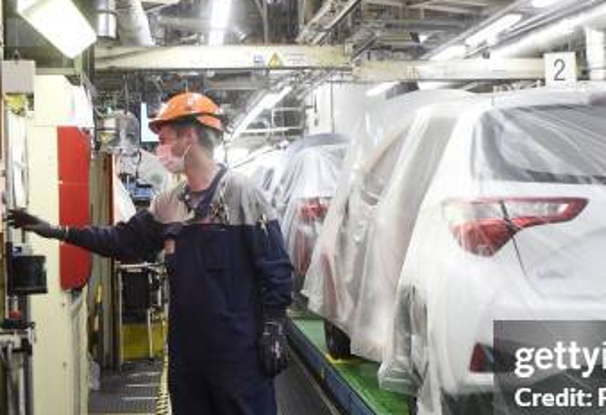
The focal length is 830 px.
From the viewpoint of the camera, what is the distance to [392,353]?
386 centimetres

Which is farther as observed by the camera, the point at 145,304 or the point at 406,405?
the point at 145,304

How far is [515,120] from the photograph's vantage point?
3.39 metres

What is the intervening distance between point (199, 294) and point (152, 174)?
712 centimetres

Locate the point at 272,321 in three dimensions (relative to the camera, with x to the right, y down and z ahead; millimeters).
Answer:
(-113, 430, 3170)

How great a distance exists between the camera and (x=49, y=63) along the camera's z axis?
569 centimetres

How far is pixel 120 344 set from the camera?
6959 mm

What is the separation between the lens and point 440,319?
319 centimetres

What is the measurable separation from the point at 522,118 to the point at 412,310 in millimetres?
966

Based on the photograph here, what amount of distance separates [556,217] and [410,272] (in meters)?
0.80

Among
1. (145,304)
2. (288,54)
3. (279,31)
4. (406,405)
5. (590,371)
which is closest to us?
(590,371)

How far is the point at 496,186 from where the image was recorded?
3174 millimetres

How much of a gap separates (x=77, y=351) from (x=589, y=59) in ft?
18.3

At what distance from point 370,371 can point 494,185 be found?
2796 mm

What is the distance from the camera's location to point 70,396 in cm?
442

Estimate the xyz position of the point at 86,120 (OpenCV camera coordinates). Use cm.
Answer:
(-124, -50, 504)

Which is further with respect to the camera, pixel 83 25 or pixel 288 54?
pixel 288 54

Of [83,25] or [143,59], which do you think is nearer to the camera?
[83,25]

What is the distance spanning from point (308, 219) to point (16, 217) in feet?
15.4

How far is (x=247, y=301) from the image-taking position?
10.4 ft

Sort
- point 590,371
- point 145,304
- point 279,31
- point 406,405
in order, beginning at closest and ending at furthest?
1. point 590,371
2. point 406,405
3. point 145,304
4. point 279,31

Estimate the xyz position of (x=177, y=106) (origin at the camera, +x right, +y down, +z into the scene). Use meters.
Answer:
(-0.49, -0.40, 3.41)

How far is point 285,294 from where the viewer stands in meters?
3.17
